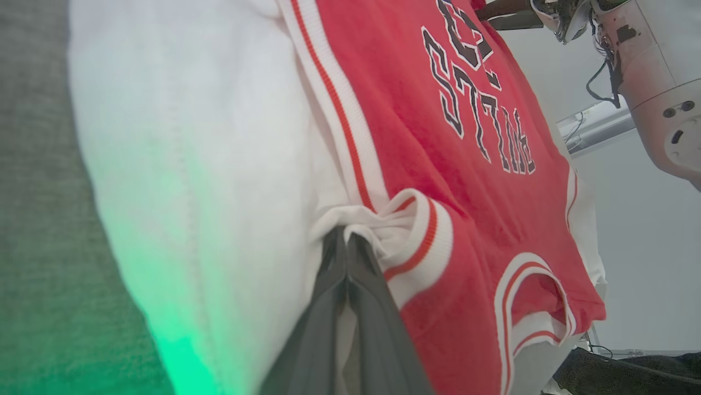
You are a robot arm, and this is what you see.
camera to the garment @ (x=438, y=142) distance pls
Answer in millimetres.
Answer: 140 mm.
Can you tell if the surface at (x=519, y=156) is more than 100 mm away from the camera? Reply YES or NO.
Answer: YES.
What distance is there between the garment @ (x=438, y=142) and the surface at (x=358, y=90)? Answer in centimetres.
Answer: 5 cm.
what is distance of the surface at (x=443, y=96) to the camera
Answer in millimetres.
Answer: 160 mm.
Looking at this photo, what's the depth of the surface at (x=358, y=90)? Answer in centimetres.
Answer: 11 cm.
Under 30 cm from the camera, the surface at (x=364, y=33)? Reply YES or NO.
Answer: YES.
